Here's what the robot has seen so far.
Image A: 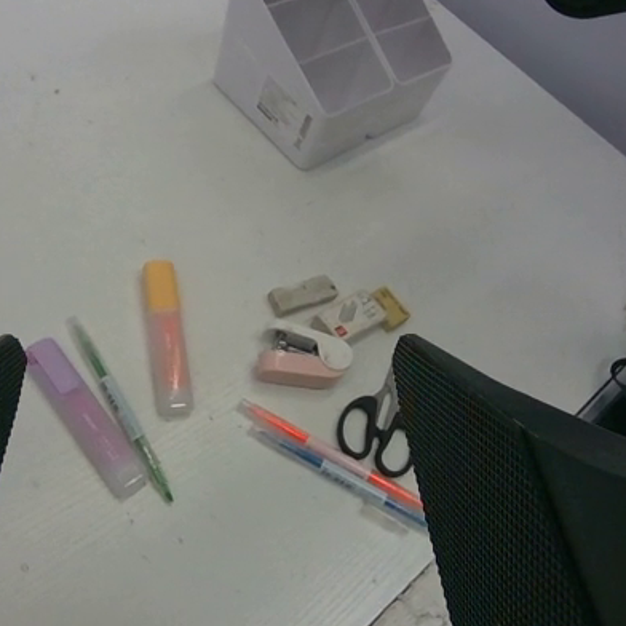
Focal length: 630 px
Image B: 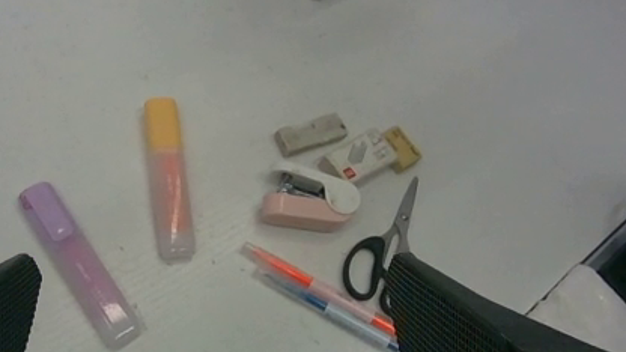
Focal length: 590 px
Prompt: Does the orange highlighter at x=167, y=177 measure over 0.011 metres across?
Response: yes

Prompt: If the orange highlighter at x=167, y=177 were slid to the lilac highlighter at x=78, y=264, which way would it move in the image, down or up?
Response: down

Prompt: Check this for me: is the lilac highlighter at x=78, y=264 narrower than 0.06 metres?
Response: yes

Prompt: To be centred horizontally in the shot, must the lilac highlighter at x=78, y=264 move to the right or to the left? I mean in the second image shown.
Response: right

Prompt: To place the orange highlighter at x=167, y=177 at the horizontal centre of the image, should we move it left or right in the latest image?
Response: right

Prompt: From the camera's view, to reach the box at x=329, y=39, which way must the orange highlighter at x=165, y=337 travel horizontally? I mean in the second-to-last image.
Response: right

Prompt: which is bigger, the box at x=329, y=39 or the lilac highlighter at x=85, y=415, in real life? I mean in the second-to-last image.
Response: box

